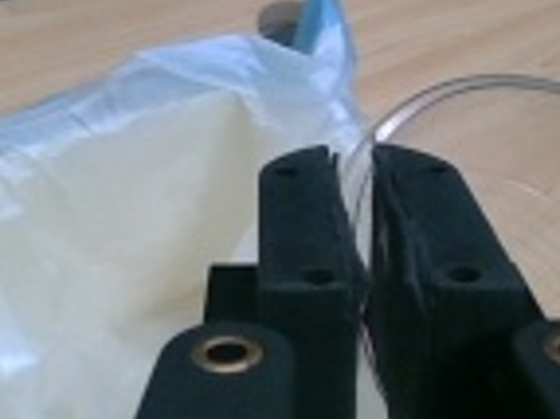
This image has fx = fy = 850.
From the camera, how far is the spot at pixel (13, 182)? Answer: approx. 9.1 in
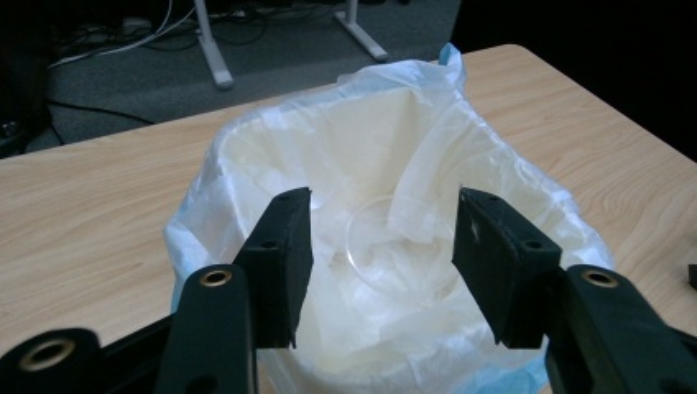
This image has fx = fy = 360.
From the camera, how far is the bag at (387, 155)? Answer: approx. 11.1 in
